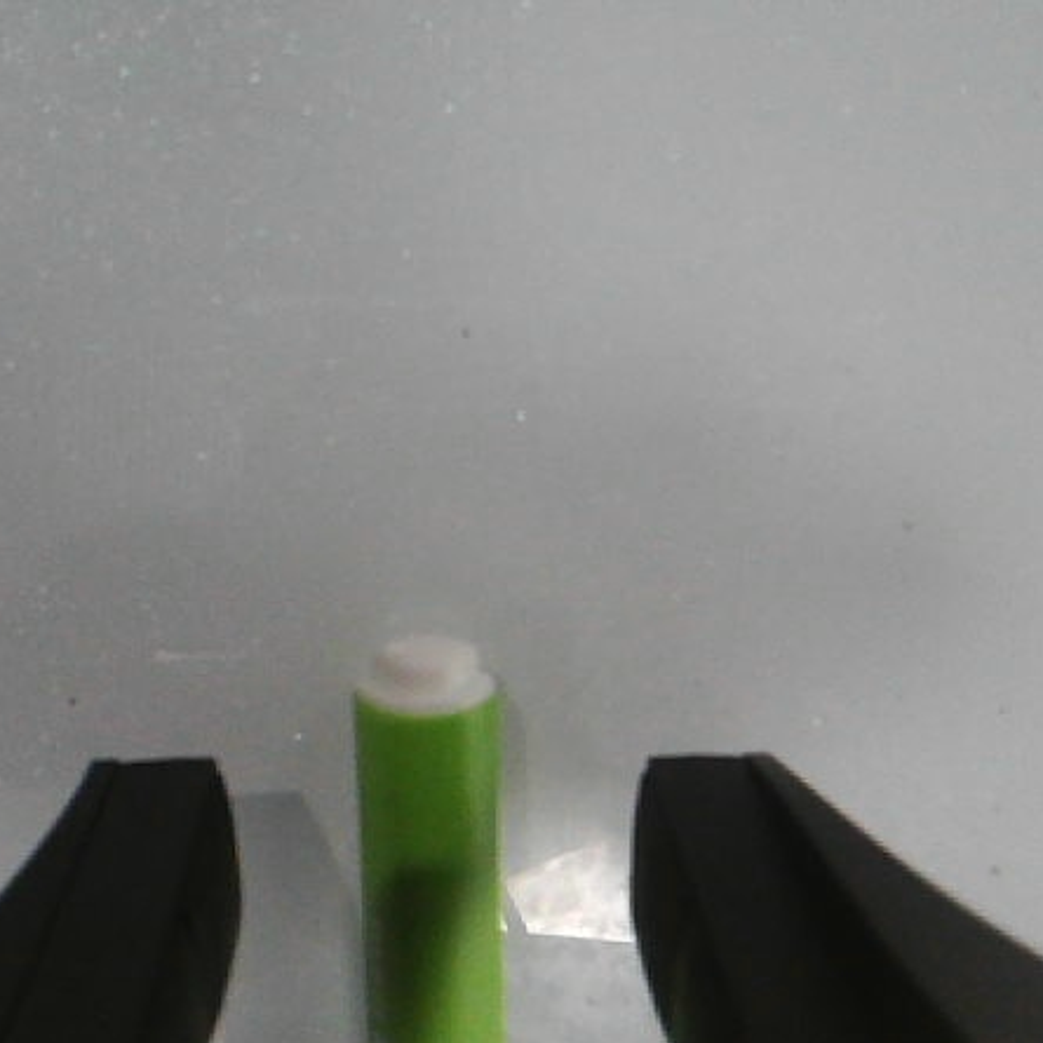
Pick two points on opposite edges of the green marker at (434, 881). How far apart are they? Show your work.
True size ~ 1.5 cm
Edge pixels: (363, 883), (499, 881)
Size in the image = sqrt((499 - 363)**2 + (883 - 881)**2) = 136 px
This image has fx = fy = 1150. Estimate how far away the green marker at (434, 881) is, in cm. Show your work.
Distance = focal length * true size / size in the image = 1150 * 1.5 / 136 = 12.7 cm
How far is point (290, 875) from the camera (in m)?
0.139
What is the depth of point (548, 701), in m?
0.136
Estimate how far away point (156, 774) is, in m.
0.108
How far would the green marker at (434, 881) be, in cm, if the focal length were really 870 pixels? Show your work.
Distance = focal length * true size / size in the image = 870 * 1.5 / 136 = 9.6 cm
